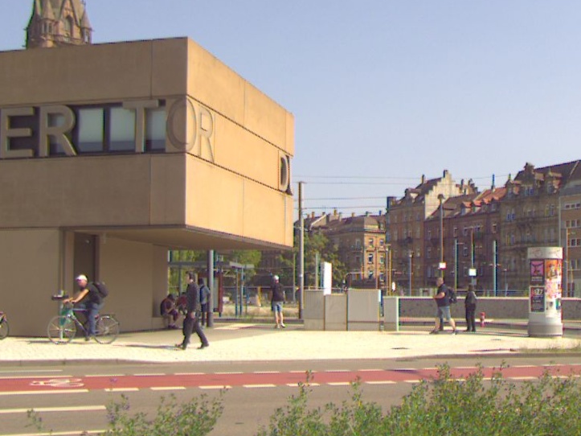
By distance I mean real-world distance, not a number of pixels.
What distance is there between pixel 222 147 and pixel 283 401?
535 inches

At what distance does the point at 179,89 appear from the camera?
20831mm

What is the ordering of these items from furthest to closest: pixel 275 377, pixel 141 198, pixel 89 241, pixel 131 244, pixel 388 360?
1. pixel 131 244
2. pixel 89 241
3. pixel 141 198
4. pixel 388 360
5. pixel 275 377

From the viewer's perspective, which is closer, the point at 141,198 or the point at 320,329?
the point at 141,198

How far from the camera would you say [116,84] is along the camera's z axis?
837 inches

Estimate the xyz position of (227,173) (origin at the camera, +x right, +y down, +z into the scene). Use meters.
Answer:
(-1.81, -1.24, 23.49)

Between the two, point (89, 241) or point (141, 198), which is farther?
point (89, 241)

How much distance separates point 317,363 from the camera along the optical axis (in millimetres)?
14644

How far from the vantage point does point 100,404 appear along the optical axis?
9.82 metres

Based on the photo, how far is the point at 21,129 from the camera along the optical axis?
22.1 m

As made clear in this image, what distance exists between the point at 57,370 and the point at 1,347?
444 cm

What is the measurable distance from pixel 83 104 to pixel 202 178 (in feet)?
12.0

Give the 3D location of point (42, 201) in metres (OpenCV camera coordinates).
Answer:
(-6.55, -0.40, 21.66)

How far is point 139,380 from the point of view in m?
11.7

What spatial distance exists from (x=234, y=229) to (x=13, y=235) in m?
6.23

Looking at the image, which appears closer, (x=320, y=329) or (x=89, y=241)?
(x=89, y=241)

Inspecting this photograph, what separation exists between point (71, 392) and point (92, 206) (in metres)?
11.2

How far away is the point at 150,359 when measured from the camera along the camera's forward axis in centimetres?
1574

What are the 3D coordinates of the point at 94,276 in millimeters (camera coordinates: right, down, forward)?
(-5600, 1633, 23179)

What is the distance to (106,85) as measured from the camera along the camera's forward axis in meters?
21.3

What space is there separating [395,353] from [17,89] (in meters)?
12.3

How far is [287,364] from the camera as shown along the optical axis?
14353 mm

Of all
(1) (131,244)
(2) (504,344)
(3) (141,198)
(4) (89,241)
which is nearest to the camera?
(2) (504,344)
